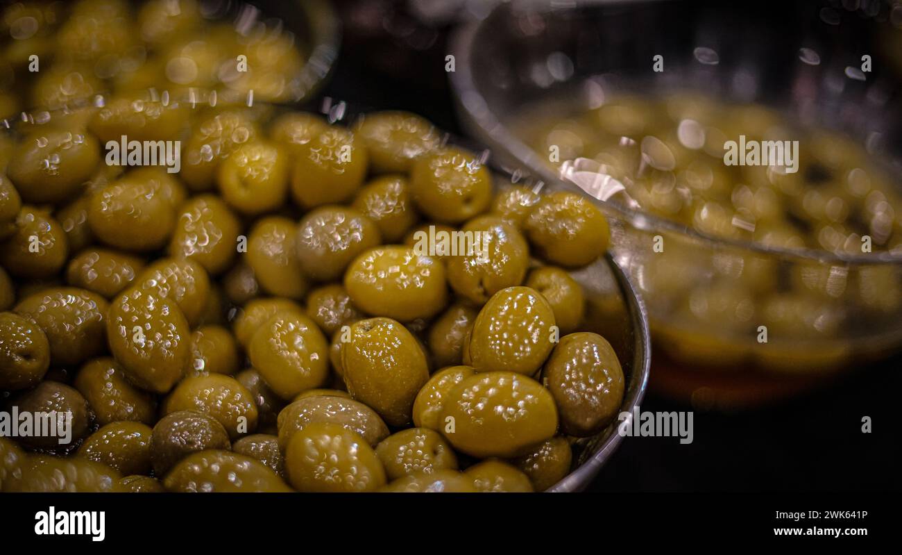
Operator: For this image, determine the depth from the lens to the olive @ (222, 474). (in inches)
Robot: Depth: 8.5 in.
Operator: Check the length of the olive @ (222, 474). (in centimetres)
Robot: close to 2.5 cm
